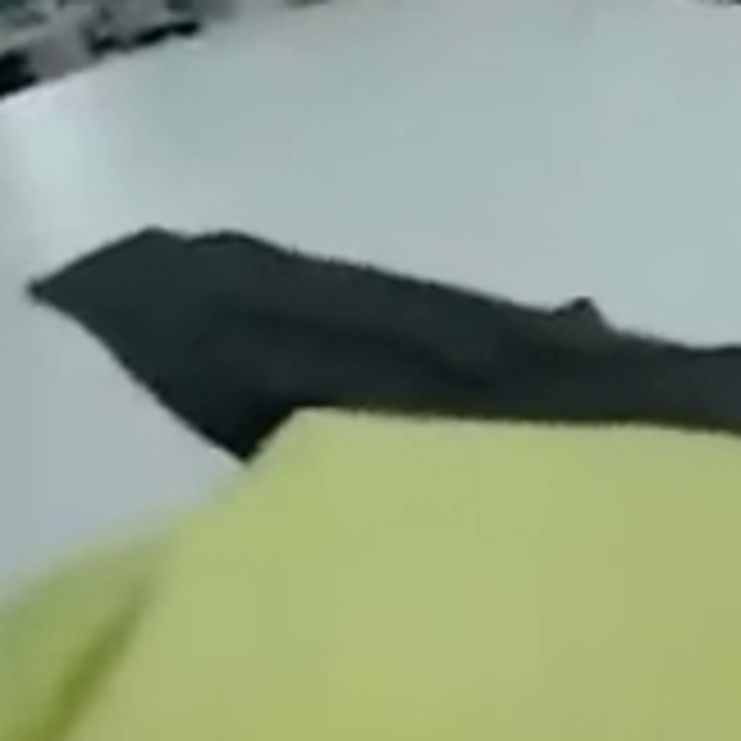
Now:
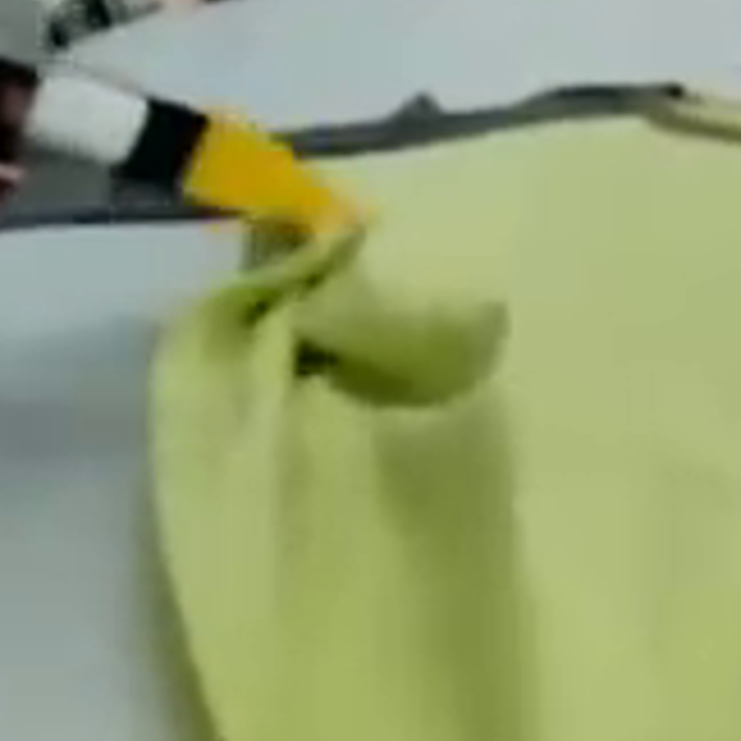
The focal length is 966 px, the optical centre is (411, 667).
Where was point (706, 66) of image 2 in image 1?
out of view
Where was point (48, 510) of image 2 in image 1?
out of view
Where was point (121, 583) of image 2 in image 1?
out of view
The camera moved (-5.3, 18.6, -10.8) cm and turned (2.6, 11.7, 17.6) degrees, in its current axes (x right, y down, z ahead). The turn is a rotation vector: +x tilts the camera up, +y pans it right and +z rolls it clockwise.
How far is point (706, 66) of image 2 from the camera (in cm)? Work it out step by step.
In image 1: out of view, so can't triangulate
Depth by eye ≈ 47.7 cm
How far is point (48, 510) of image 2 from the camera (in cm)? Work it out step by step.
In image 1: out of view, so can't triangulate
Depth by eye ≈ 26.7 cm
